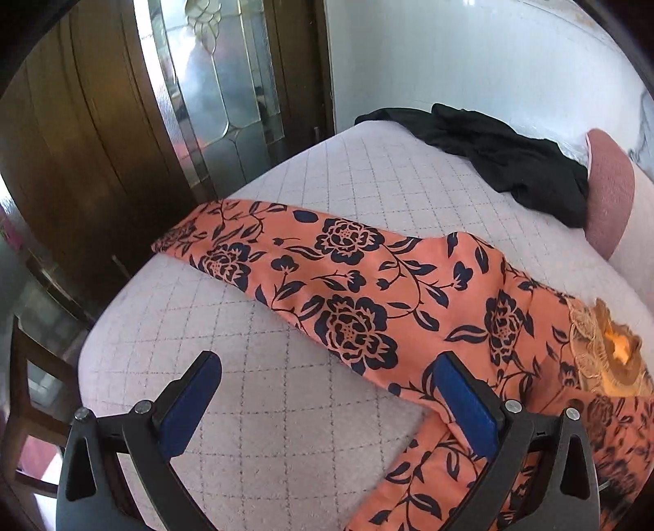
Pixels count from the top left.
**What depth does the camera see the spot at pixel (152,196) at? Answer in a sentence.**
The spot at pixel (152,196) lies at roughly 47.4cm from the camera.

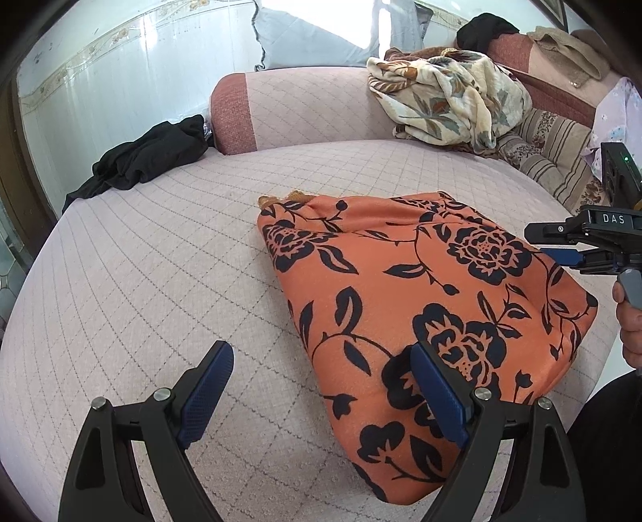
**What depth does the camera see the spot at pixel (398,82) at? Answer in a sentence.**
The spot at pixel (398,82) lies at roughly 39.3cm from the camera.

